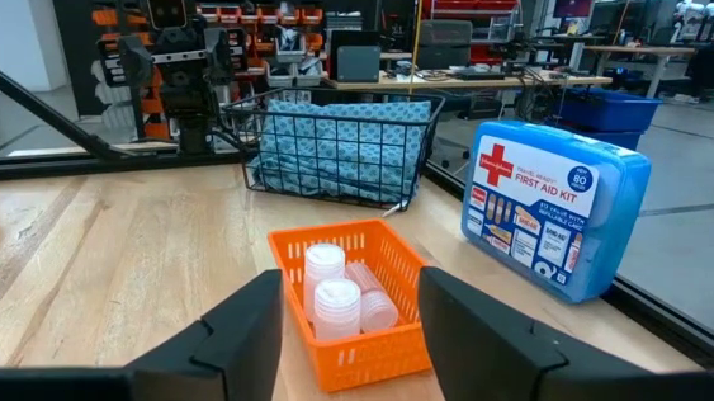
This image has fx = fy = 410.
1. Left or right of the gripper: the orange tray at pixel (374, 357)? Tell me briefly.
Right.
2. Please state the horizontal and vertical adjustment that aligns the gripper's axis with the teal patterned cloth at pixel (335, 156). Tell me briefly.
It's 0.023 m to the right and 0.064 m down.
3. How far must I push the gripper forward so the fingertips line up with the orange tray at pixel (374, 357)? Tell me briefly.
Still 0.119 m.
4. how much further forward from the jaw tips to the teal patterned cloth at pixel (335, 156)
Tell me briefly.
Approx. 0.442 m.
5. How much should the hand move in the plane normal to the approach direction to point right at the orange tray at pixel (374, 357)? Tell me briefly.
You'd move 0.031 m to the right and 0.123 m down.
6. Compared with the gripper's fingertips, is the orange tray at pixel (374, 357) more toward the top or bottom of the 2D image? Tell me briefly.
The orange tray at pixel (374, 357) is closer to the bottom edge than the gripper's fingertips.
